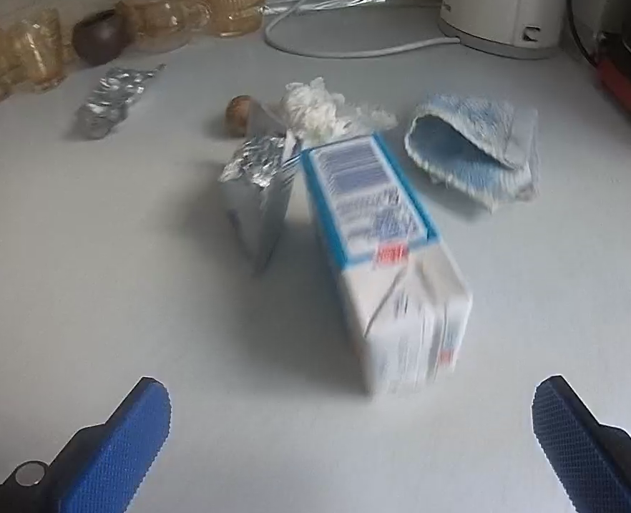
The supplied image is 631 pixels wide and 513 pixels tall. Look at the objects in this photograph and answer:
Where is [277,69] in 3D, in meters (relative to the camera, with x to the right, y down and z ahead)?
(-0.040, -0.184, 0.406)

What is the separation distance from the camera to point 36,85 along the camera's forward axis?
44.6 cm

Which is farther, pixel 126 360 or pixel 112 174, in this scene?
pixel 112 174

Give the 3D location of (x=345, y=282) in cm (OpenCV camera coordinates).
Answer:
(1.1, 1.0, 16.1)

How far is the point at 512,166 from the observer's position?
25.5cm

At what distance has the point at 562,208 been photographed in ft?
0.856

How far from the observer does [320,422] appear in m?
0.187

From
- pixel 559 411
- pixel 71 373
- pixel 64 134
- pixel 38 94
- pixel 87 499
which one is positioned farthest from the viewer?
pixel 38 94

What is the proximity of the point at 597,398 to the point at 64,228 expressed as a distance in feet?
1.140

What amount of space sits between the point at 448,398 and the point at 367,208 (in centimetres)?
9.4

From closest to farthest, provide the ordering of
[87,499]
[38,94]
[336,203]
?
[87,499], [336,203], [38,94]

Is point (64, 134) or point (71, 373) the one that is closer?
point (71, 373)

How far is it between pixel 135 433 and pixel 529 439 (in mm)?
165

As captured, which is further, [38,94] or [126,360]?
[38,94]

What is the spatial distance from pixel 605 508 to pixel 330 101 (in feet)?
1.005

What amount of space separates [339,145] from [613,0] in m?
0.419

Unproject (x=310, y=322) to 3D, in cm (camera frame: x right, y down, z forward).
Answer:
(-0.3, 3.3, 22.1)

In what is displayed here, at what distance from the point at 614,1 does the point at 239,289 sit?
19.40 inches

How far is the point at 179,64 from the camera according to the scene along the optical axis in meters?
0.437

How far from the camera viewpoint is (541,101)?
35.1 cm

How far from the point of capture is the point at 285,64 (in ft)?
1.353

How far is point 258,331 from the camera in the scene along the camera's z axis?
0.219 meters

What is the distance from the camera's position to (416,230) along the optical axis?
6.57 inches
